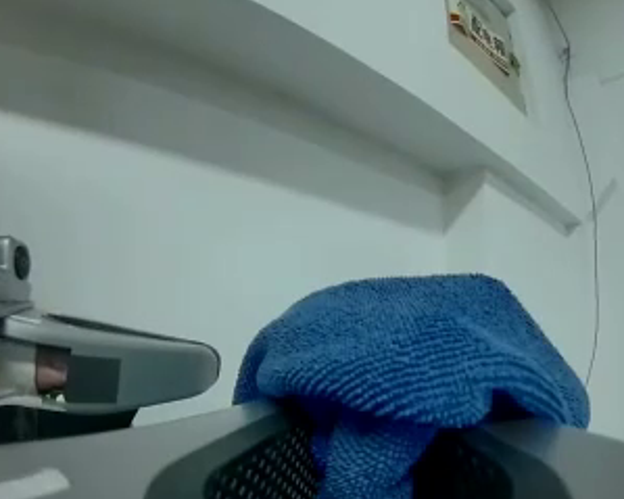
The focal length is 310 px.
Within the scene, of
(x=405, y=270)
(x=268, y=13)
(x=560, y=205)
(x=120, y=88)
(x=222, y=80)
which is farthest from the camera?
(x=560, y=205)

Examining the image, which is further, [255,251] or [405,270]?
[405,270]

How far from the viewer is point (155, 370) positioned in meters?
0.131

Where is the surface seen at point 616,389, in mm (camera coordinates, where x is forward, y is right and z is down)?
(763, 1076, 535)

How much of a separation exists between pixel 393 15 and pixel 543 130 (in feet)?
2.222

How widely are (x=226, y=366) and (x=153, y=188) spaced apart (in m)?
0.263

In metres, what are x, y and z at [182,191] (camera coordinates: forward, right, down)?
(0.438, -0.184, -0.080)

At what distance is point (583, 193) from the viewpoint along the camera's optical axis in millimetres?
914

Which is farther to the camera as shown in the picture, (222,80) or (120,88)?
(222,80)

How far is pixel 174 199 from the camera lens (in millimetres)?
431

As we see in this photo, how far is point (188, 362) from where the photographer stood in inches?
5.66

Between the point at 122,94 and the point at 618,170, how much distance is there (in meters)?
1.530

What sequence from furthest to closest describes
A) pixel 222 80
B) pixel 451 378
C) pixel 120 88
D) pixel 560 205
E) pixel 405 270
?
pixel 560 205 → pixel 405 270 → pixel 222 80 → pixel 120 88 → pixel 451 378

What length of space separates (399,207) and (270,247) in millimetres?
301

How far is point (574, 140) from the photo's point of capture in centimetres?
96.5

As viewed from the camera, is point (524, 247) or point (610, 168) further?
point (610, 168)

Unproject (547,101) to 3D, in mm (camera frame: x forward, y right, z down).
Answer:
(871, 836, -548)

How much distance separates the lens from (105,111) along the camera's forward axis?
39.1 centimetres

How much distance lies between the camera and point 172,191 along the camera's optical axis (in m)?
0.430

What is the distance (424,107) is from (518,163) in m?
0.335

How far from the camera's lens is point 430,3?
53.0cm

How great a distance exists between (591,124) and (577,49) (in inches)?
17.79

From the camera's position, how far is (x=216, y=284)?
44.8 centimetres
